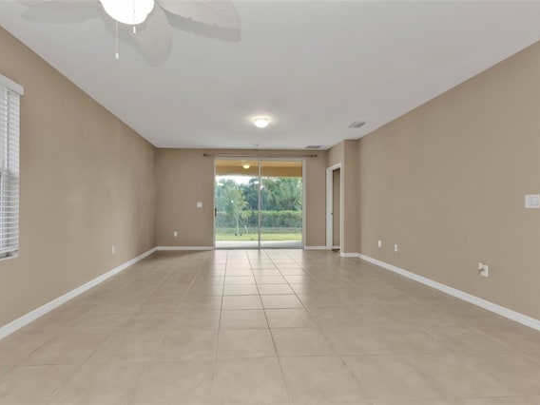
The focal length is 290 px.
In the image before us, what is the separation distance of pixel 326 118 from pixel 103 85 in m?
3.25

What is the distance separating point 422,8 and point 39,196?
3.69 metres

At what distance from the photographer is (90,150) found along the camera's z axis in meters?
3.72

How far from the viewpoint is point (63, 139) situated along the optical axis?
3102 millimetres

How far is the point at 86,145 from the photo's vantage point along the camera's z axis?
11.9ft

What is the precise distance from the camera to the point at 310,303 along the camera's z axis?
3242mm

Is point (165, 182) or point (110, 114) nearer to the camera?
point (110, 114)

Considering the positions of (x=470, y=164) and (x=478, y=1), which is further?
(x=470, y=164)

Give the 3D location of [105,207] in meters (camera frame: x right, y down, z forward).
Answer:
(-2.47, 0.08, 4.18)

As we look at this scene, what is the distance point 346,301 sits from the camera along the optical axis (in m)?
3.32

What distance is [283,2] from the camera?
2.07 meters

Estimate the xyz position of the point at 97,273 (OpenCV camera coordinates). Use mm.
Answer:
(-2433, 996, 3935)

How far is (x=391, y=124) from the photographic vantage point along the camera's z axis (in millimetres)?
5058

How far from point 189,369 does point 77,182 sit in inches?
107

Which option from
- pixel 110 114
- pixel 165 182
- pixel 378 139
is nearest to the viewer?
pixel 110 114

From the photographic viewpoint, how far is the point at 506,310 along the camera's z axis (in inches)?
116

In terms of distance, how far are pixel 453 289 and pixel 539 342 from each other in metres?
1.20

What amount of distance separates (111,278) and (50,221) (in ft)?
5.40

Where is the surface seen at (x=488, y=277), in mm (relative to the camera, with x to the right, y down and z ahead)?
(2310, 792, 3169)

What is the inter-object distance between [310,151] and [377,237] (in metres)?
2.88

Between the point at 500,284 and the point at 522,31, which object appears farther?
the point at 500,284

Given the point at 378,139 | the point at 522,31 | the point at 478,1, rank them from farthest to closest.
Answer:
the point at 378,139, the point at 522,31, the point at 478,1

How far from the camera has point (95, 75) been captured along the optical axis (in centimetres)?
312
